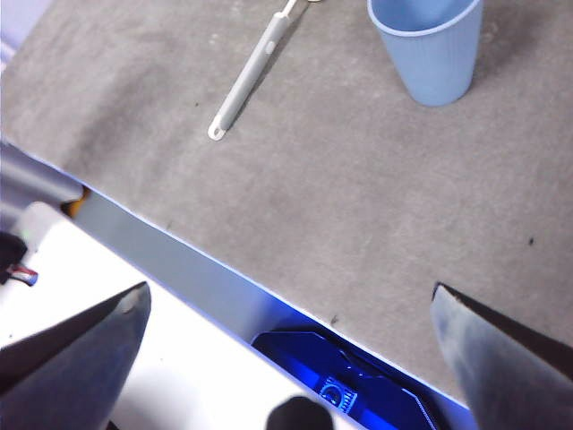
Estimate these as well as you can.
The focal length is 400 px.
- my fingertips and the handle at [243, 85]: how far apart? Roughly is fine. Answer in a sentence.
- The straight-line distance between the gripper tips and the handle at [243, 85] is 37 cm.
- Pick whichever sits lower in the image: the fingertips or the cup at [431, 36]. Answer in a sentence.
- In the image, the fingertips appear lower than the cup at [431, 36].
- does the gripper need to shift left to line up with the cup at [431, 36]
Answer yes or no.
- No.
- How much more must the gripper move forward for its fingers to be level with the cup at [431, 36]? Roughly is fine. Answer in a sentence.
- Along the tool axis, the cup at [431, 36] sits beyond the tool tip by 18 cm.
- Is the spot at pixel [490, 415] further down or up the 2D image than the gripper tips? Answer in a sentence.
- In the 2D image, the spot at pixel [490, 415] appears further down.
